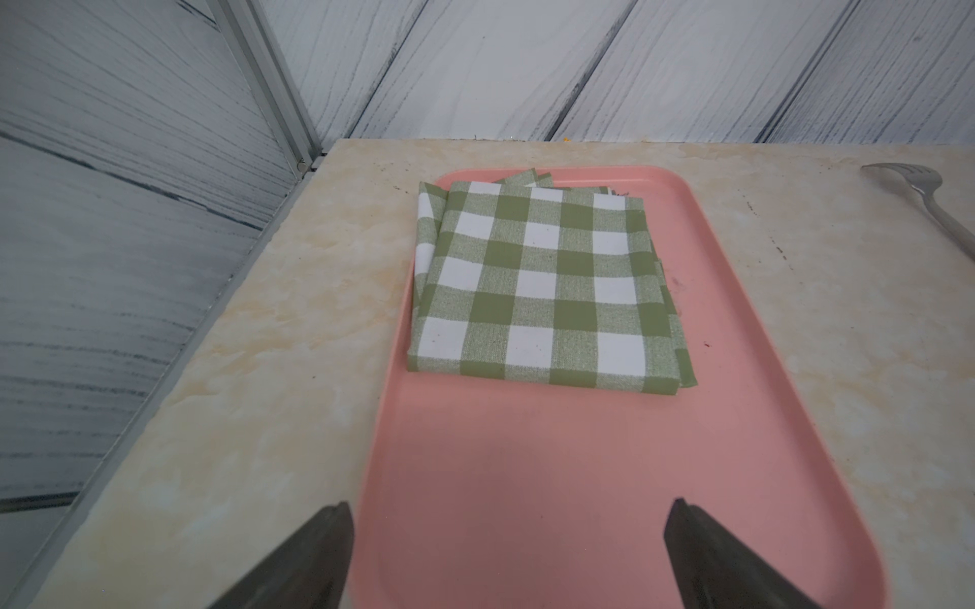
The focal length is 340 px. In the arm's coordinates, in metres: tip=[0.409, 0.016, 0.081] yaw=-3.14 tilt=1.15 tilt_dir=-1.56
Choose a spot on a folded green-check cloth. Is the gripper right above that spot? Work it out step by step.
Folded green-check cloth: at (542, 284)
Where the gripper would land: (496, 544)
Error right in the image: about 0.030 m
Error up in the image: about 0.125 m
Image right, in the arm's axes = (cos(yaw), sin(yaw)) = (cos(-3.14), sin(-3.14)) = (-1.000, -0.002)
Image up, in the arm's axes = (-sin(yaw), cos(yaw)) = (0.002, -1.000)
Move = error right * image right + error up * image up = 0.030 * (-1.000, -0.002) + 0.125 * (0.002, -1.000) = (-0.030, -0.125) m
Target = tip + move = (0.409, 0.016) + (-0.030, -0.125) = (0.379, -0.109) m
Distance to move = sqrt((-0.030)^2 + (-0.125)^2) = 0.129 m
Lined up (within 0.02 m)? 0.129 >= 0.02, so no
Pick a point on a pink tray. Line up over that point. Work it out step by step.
Pink tray: at (526, 473)
Where the gripper would land: (496, 544)
Error right in the image: about 0.015 m
Error up in the image: about 0.027 m
Image right, in the arm's axes = (cos(yaw), sin(yaw)) = (cos(-3.14), sin(-3.14)) = (-1.000, -0.002)
Image up, in the arm's axes = (-sin(yaw), cos(yaw)) = (0.002, -1.000)
Move = error right * image right + error up * image up = 0.015 * (-1.000, -0.002) + 0.027 * (0.002, -1.000) = (-0.015, -0.027) m
Target = tip + move = (0.409, 0.016) + (-0.015, -0.027) = (0.394, -0.011) m
Distance to move = sqrt((-0.015)^2 + (-0.027)^2) = 0.031 m
Lined up before moving (within 0.02 m)? 0.031 >= 0.02, so no
